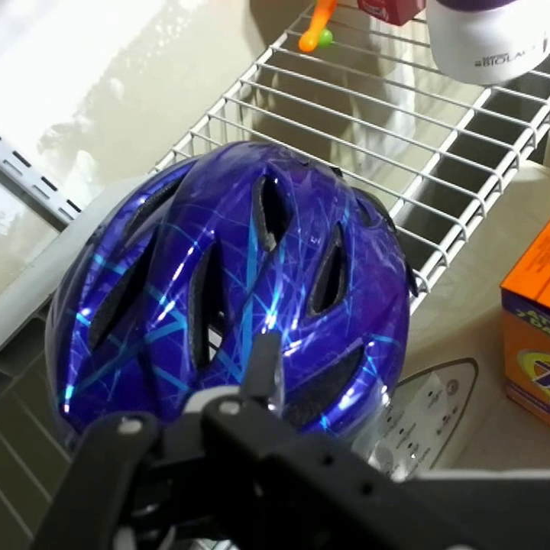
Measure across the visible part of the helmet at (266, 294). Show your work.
Actual size ≈ 19.0 cm
Edges: (56, 292), (409, 297)
Apparent size = √((409 - 56)² + (297 - 292)²) = 353 px
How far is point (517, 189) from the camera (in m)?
0.686
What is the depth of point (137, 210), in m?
0.309
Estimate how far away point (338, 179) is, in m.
0.336
